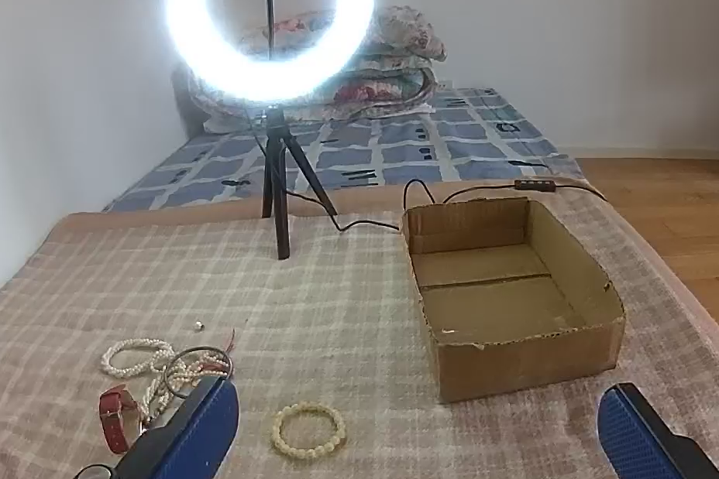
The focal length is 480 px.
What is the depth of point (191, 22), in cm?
51.8
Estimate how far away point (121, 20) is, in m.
0.898
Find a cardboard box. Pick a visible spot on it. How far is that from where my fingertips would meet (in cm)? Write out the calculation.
Where the fingertips would meet: at (417, 376), depth ≈ 12.9 cm
Cardboard box: at (514, 300), depth ≈ 49.5 cm
Ahead = object depth − fingertip depth = 49.5 − 12.9 = 36.6 cm
Right of the fingertips ≈ 10.6 cm
Down from the fingertips ≈ 2.2 cm
Straight-line distance = √(ahead² + right² + down²) = √(36.6² + 10.6² + 2.2²) = 38.2 cm
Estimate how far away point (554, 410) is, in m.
0.365
